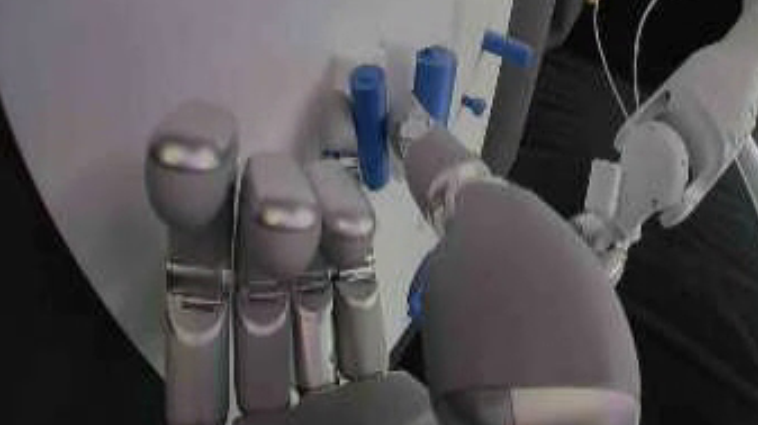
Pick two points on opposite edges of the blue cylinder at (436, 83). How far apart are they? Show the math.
Physical span ≈ 2.1 cm
Opposite edges: (413, 81), (454, 86)
Span in the image = √((454 - 413)² + (86 - 81)²) = 41 px
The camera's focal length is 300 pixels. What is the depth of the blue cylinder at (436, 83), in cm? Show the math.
Depth = focal length × physical span / span in the image = 300 × 2.1 / 41 = 15.4 cm
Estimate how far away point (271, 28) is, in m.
0.09
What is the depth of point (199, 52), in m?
0.07
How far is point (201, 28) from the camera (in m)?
0.07
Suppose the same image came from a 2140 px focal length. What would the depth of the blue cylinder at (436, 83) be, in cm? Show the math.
Depth = focal length × physical span / span in the image = 2140 × 2.1 / 41 = 109.6 cm
